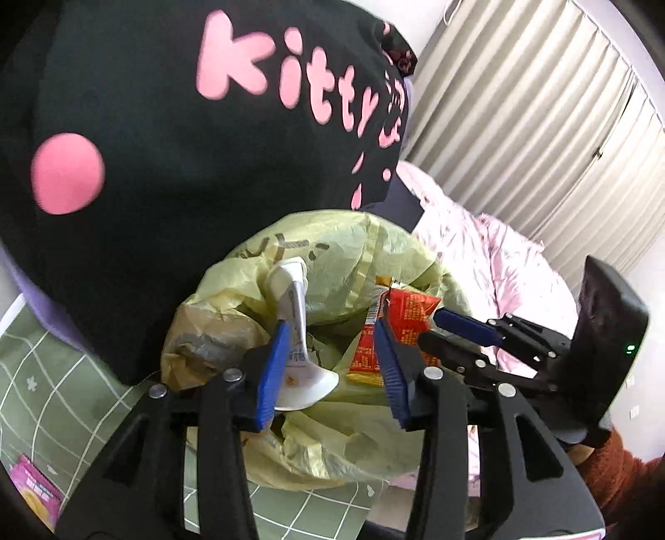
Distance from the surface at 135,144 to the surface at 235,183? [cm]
7.3
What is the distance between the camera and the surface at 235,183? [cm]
14.8
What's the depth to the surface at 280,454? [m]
0.109
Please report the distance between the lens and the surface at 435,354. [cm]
15.3
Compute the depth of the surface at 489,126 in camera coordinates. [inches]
51.4
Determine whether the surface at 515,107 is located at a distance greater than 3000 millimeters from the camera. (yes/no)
No.
